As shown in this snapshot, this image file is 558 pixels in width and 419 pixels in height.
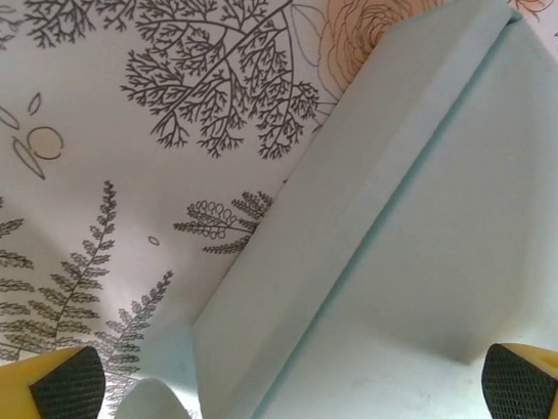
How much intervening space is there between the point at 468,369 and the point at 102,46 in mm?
115

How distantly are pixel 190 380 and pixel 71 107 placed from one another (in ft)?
0.269

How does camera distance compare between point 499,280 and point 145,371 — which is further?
point 145,371

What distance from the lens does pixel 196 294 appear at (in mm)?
112

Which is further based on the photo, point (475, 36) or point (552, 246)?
point (552, 246)

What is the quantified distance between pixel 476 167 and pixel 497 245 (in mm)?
20

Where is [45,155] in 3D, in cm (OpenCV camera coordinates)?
(-5.3, -1.2, 9.1)

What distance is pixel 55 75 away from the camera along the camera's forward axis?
0.289ft

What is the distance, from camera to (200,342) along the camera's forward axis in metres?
0.103

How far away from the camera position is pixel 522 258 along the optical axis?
0.091 m

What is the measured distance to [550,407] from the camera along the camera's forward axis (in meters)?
0.069

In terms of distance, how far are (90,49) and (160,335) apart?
2.94 inches

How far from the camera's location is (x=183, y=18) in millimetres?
94

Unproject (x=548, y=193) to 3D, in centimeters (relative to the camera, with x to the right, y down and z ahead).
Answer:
(6.1, -0.4, 8.8)

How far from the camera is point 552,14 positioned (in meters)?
0.128

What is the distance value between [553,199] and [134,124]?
3.89 inches

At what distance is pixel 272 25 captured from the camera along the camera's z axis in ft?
0.330

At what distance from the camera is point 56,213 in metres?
0.095

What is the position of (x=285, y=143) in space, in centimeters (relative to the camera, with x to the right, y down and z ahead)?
(0.2, -1.8, 10.9)

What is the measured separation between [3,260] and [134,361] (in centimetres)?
4.3

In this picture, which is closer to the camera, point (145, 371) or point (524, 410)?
point (524, 410)
